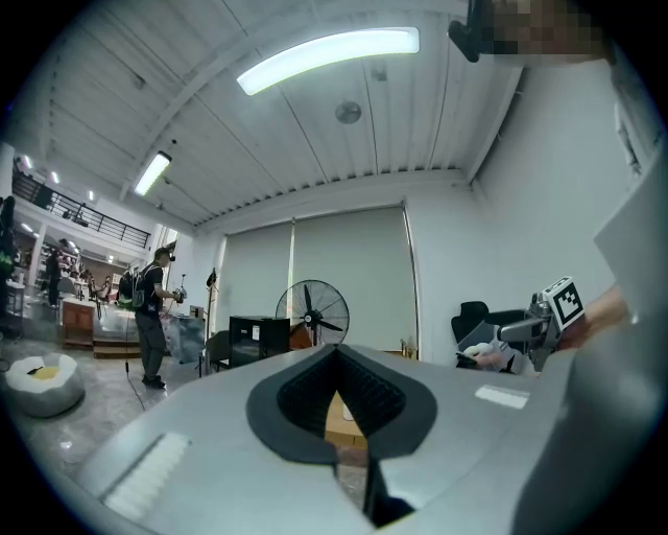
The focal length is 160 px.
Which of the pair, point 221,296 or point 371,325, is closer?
point 371,325

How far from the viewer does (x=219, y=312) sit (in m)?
2.56

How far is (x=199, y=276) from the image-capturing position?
2.72m

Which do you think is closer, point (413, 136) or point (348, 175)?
point (413, 136)

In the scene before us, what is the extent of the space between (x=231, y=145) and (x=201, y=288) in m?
2.67

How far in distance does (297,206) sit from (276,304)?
5.025 ft

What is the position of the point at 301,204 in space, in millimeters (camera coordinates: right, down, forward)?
(-504, -952, 2264)

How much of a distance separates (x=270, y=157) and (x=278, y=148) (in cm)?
16.6

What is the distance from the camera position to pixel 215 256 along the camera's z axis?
107.63 inches

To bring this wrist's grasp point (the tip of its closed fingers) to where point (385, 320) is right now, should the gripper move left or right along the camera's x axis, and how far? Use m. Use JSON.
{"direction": "right", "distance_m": 0.610}

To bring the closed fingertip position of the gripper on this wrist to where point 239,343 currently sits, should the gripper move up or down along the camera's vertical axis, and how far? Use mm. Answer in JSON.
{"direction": "down", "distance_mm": 544}

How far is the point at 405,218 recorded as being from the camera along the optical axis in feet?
6.63

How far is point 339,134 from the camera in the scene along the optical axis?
139.0cm

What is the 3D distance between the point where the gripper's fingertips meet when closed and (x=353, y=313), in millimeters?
1915

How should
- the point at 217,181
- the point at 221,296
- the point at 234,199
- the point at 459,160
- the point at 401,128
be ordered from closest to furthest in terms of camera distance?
the point at 401,128 → the point at 459,160 → the point at 217,181 → the point at 234,199 → the point at 221,296

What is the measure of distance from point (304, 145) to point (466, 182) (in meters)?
2.17

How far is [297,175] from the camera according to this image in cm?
198.3

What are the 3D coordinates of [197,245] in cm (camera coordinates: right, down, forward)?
(-319.3, -52.0, 299.8)

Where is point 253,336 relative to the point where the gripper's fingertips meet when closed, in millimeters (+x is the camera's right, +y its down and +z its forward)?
(-614, 466, 935)

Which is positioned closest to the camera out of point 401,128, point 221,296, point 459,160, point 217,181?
point 401,128

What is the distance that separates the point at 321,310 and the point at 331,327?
0.18 metres

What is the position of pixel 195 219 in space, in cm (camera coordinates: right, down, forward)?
(-313.1, -106.9, 280.9)

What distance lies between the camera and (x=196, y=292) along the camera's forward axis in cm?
264.8

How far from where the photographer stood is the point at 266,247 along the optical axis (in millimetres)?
2569

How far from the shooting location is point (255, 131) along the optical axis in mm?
1256

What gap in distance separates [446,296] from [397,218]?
1.19 meters
